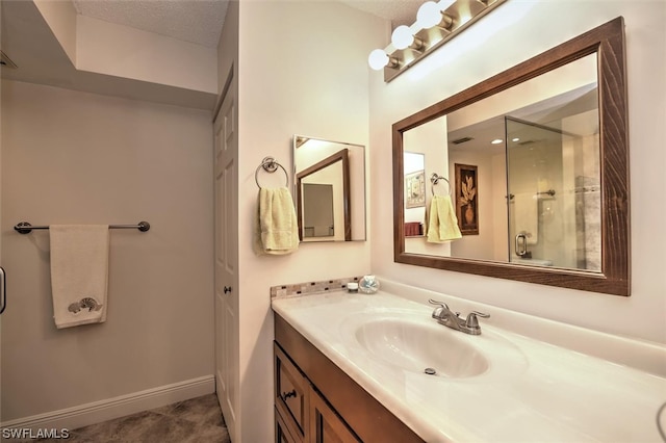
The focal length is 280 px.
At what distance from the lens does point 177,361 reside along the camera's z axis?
6.34 ft

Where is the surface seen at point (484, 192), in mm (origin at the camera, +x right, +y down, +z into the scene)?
(553, -105, 1009)

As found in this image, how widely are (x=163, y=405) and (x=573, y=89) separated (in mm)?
2667

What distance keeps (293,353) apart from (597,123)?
118cm

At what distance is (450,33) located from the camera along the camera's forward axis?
108cm

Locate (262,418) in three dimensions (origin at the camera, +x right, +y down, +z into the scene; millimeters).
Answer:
(-321, 902, 1263)

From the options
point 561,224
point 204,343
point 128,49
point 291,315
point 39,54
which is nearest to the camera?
point 561,224

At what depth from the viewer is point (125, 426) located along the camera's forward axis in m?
1.68

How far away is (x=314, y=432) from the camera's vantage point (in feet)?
2.87

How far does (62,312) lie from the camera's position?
1602 mm

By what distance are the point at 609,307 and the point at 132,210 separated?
236cm

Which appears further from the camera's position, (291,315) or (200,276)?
(200,276)

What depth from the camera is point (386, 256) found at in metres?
1.45

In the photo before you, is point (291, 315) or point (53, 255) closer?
point (291, 315)

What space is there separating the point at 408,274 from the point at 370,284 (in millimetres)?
196

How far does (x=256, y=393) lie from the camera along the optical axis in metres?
1.25

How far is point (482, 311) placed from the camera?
3.11 feet

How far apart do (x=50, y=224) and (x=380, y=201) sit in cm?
196

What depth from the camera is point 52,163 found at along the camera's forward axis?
1.66m

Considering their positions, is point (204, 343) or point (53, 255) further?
point (204, 343)

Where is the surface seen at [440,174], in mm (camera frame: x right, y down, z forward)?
(459, -202, 1177)

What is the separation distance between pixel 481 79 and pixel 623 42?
1.24 feet

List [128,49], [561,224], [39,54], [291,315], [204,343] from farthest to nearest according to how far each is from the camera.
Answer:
[204,343] > [128,49] > [39,54] > [291,315] > [561,224]
